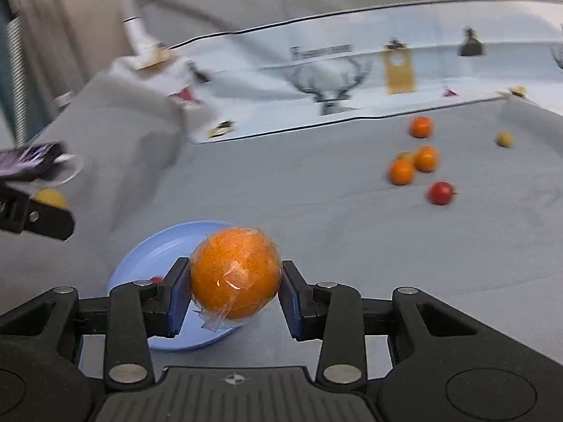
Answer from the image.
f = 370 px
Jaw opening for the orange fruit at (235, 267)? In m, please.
about 0.03 m
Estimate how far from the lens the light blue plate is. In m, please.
about 0.48 m
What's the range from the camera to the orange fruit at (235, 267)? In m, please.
about 0.12 m
